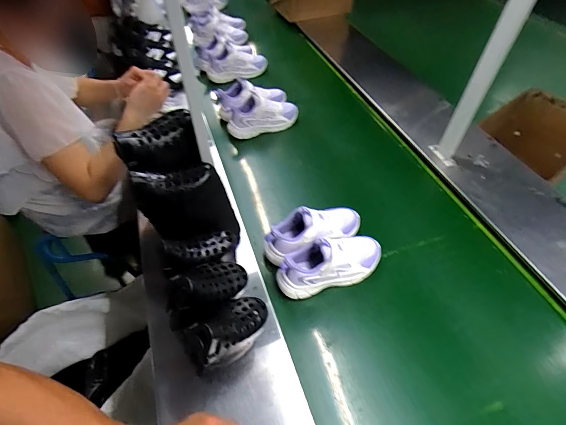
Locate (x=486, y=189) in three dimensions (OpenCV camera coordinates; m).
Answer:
(0.541, -0.060, 0.861)

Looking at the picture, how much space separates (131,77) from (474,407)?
3.639 feet

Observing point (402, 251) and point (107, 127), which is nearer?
point (402, 251)

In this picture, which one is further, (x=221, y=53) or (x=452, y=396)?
(x=221, y=53)

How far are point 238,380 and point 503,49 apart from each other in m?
0.860

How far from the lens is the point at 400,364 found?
2.025ft

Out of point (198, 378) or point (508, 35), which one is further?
point (508, 35)

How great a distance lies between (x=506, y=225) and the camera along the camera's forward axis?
0.803 metres

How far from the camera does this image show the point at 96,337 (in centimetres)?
105.9

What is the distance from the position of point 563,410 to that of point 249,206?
0.735 metres

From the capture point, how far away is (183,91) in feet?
3.832

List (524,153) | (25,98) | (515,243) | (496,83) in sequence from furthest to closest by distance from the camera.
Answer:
1. (496,83)
2. (524,153)
3. (515,243)
4. (25,98)

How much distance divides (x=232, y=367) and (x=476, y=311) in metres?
0.508

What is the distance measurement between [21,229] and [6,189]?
37.63 inches

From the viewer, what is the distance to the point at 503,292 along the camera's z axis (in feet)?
2.265

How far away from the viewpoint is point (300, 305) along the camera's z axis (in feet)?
2.251

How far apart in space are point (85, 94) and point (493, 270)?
1.290 metres

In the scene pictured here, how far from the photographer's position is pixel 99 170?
2.460 feet

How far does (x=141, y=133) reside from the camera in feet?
1.893

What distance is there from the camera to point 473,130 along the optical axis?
3.299ft

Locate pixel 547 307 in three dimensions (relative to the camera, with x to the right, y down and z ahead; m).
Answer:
(0.536, 0.193, 0.656)

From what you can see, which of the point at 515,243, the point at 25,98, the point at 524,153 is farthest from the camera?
the point at 524,153

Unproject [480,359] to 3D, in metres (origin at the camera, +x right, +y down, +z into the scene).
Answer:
(0.375, 0.279, 0.615)
